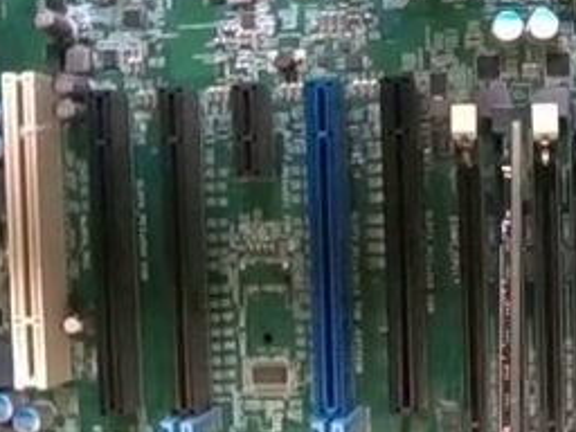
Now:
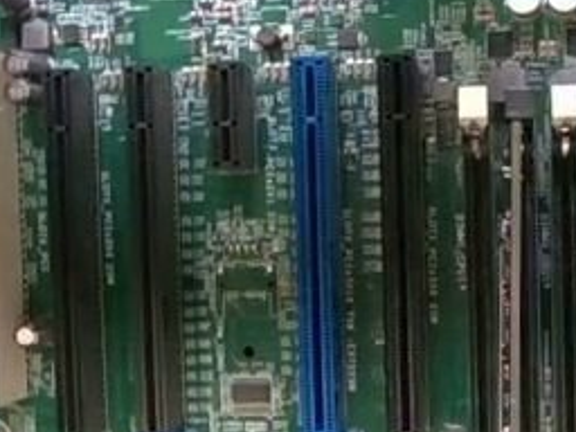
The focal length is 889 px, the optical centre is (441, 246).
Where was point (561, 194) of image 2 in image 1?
[542, 198]
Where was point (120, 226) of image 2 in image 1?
[153, 228]
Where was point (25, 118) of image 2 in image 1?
[69, 133]
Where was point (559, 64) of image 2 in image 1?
[540, 84]
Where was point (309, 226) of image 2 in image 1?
[321, 227]
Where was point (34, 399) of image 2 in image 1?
[77, 382]
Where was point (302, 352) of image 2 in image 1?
[315, 338]
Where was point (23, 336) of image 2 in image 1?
[69, 325]
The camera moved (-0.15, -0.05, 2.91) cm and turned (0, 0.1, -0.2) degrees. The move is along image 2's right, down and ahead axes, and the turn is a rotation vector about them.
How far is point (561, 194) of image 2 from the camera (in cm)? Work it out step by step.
In image 1: (542, 198)
Lens distortion: small
Without the rotation = (542, 198) rotated by (0, -0.1, 0.2) degrees = (541, 198)
Parallax in x = 541 - 561 = -20 px
Pixels from centre = 541 - 441 = 100 px
Depth = (focal length · move right - pixels from centre · move ahead) / parallax = (889 · (-0.15) - 100 · 2.91) / (-20) = (-133.35 - 291) / (-20) = -424.35 / (-20) = 21.2 cm
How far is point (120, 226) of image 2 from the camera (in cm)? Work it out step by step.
In image 1: (153, 228)
Lens distortion: small
Without the rotation = (153, 228) rotated by (0, -0.1, 0.2) degrees = (151, 227)
Parallax in x = 151 - 120 = 31 px
Pixels from centre = 151 - 441 = -290 px
Depth = (focal length · move right - pixels from centre · move ahead) / parallax = (889 · (-0.15) - (-290) · 2.91) / 31 = (-133.35 - (-843.9)) / 31 = 710.55 / 31 = 22.9 cm
